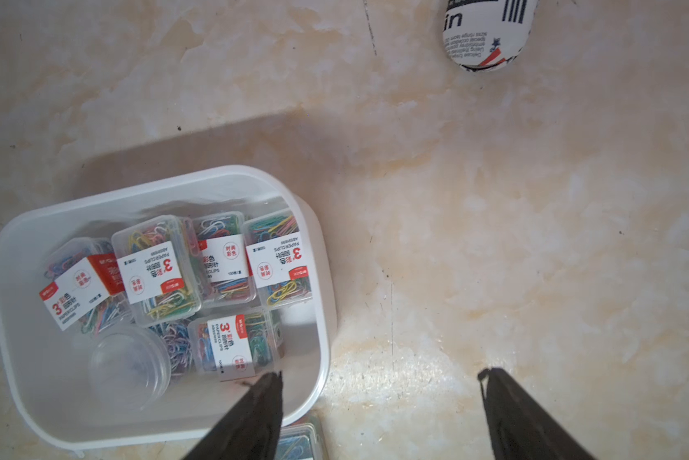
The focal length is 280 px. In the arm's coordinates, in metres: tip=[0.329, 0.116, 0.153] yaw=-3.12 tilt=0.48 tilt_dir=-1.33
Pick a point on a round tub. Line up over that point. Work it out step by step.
Round tub: at (130, 369)
Going straight down, the gripper lands at: (400, 301)
Gap right in the picture ≈ -0.198 m
Gap up in the picture ≈ -0.044 m
Picture right, in the arm's axes = (cos(yaw), sin(yaw)) = (cos(-3.12), sin(-3.12)) = (-1.000, -0.022)
Picture up, in the arm's axes = (-sin(yaw), cos(yaw)) = (0.022, -1.000)
Move = gap right · picture right + gap up · picture up = -0.198 · (-1.000, -0.022) + (-0.044) · (0.022, -1.000) = (0.197, 0.048) m
Goal = tip + move = (0.329, 0.116) + (0.197, 0.048) = (0.526, 0.164) m
Distance to move = √(0.197² + 0.048²) = 0.203 m
Lined up before the move (within 0.02 m)? 0.203 ≥ 0.02, so no
